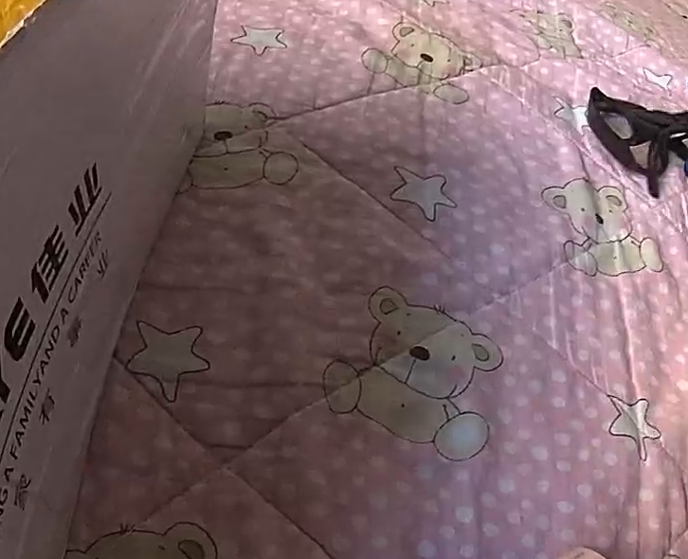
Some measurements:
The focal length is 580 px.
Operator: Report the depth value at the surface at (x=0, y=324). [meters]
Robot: ~0.099 meters
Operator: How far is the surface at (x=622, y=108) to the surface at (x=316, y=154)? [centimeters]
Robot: ~17.4 centimeters
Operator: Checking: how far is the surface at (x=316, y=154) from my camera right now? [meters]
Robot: ~0.253 meters
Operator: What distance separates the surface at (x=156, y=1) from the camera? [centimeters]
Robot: ~13.8 centimeters
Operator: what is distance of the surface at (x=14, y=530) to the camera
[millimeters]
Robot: ~109 millimeters
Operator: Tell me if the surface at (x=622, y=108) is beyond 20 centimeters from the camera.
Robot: Yes
